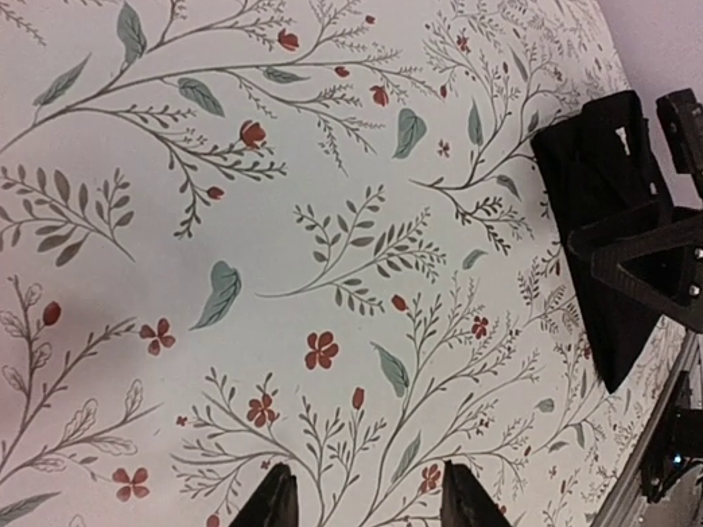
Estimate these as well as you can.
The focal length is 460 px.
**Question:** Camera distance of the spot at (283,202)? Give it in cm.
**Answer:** 18.6 cm

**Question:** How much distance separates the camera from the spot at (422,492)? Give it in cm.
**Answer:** 21.4 cm

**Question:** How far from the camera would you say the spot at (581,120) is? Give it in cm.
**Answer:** 33.1 cm

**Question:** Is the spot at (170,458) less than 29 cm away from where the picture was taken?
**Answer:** yes

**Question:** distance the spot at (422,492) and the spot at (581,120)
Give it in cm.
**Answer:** 30.3 cm

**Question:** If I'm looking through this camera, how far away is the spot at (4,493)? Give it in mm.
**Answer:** 110 mm

